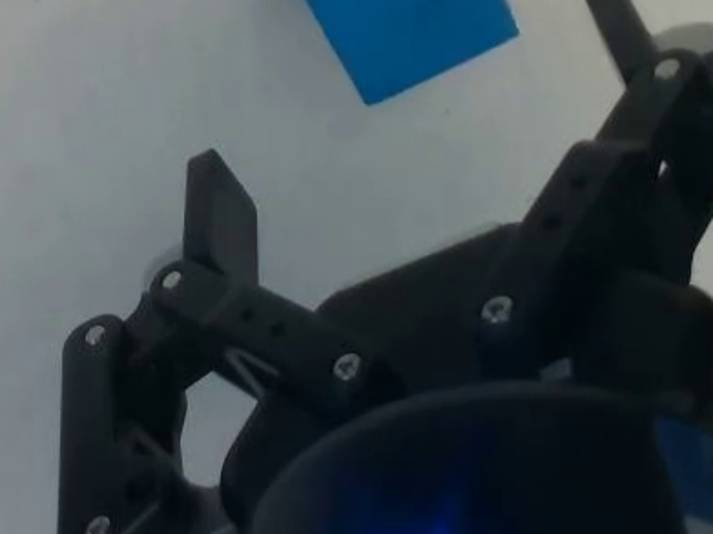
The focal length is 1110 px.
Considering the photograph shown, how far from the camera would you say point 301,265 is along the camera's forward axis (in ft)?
1.643

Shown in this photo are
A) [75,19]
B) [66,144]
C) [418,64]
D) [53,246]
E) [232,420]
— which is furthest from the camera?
[232,420]

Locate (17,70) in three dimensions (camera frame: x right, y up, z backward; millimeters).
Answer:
(-135, 78, -432)

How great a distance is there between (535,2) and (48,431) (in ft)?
1.043

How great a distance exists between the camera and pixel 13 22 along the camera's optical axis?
0.419m

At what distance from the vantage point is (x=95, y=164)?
0.461 metres

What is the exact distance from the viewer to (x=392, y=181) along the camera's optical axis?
47.6cm

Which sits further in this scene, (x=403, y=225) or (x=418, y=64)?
(x=403, y=225)

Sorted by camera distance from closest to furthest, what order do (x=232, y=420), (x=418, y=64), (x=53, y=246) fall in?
(x=418, y=64) → (x=53, y=246) → (x=232, y=420)

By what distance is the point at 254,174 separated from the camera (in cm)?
46.9

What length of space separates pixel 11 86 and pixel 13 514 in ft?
0.868

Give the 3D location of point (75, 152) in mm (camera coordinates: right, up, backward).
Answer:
(-117, 48, -456)

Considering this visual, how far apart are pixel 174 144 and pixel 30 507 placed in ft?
0.805

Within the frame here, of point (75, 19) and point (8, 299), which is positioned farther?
point (8, 299)

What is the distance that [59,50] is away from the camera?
428 millimetres

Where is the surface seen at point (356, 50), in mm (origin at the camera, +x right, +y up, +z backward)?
(0, 64, -327)

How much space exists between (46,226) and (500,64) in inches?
8.11

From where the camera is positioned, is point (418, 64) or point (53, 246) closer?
point (418, 64)

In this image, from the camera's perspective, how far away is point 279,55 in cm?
43.6

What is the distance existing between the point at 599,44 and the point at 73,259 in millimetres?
242

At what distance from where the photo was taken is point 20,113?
1.457 feet

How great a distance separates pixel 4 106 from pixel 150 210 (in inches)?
2.99

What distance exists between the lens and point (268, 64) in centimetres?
43.8
